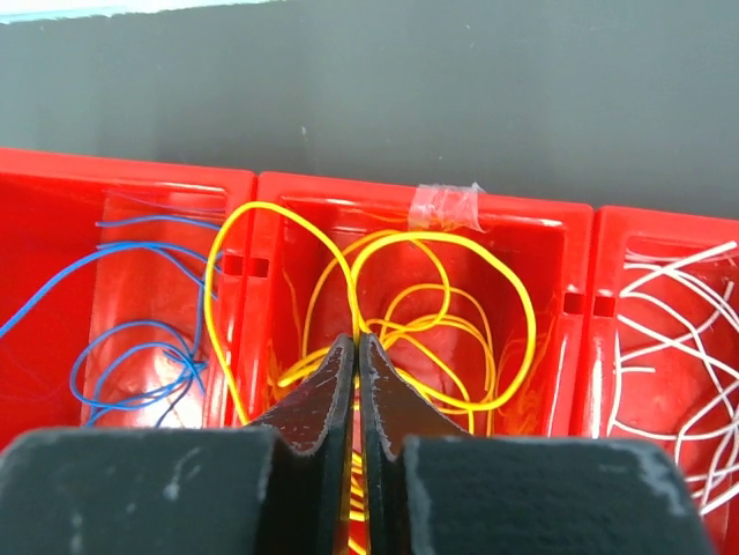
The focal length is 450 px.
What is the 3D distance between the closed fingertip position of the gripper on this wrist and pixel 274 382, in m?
0.049

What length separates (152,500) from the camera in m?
0.030

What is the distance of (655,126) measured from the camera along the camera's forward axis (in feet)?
0.749

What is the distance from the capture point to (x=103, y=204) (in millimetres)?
236

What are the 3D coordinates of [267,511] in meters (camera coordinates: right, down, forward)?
(-0.007, 0.016, 0.030)

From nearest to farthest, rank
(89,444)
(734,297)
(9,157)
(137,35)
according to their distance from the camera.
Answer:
(89,444), (9,157), (734,297), (137,35)

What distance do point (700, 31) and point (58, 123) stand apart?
34.5cm

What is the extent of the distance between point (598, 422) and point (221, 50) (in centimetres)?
25.3

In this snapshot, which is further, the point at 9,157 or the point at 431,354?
the point at 431,354

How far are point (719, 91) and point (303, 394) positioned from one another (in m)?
0.262

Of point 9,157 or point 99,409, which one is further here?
point 99,409

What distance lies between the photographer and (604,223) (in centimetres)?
15.5

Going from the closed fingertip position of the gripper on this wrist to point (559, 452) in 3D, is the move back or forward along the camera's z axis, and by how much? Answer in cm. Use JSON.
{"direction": "back", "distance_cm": 11.6}

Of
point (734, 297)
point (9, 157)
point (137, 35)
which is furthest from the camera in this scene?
point (137, 35)

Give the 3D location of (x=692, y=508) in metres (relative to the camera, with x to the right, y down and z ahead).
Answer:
(0.023, 0.016, 0.031)

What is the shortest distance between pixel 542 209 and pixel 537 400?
0.225 feet

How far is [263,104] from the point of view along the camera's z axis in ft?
0.796

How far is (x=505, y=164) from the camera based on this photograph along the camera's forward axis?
23.3cm

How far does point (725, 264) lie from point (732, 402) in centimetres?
7.0

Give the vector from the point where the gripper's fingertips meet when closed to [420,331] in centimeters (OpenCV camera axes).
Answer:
(3.0, 0.5, 8.3)

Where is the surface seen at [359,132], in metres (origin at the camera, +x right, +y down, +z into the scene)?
(-0.005, -0.079, 0.239)

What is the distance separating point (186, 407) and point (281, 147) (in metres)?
0.148

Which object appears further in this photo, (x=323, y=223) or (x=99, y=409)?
(x=99, y=409)

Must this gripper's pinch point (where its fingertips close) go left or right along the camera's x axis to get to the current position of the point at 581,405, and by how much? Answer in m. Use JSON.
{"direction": "right", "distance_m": 0.077}

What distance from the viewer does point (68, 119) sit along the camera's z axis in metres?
0.250

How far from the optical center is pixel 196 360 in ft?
0.785

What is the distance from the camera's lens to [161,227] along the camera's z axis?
0.793ft
